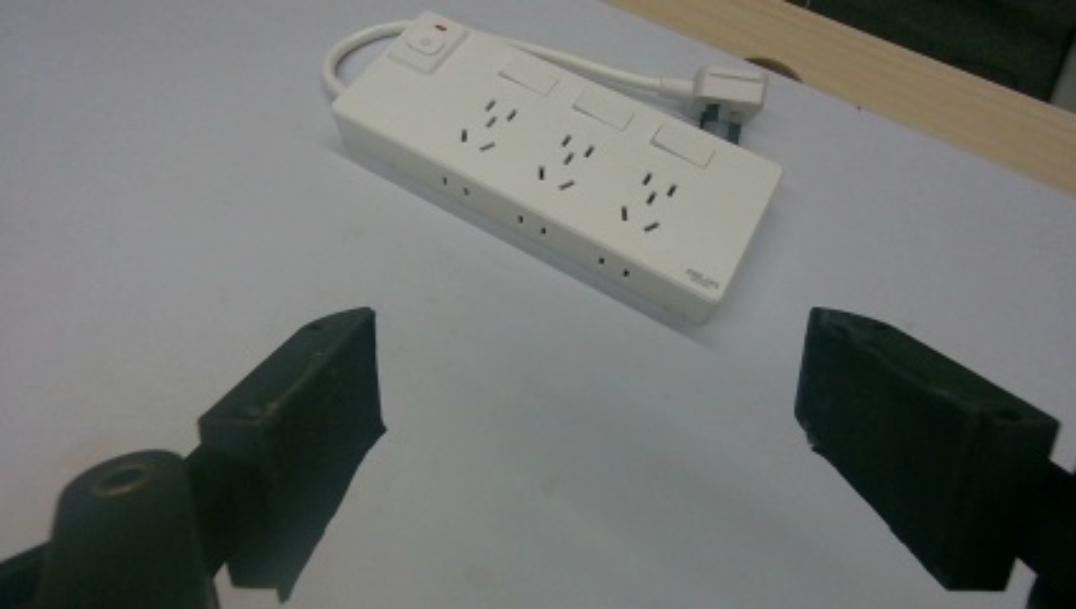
| the white power strip near <615, 183> tip-to-tip length | 21.0 centimetres |
| sensor-to-white power strip near <615, 183> distance | 25.9 centimetres |
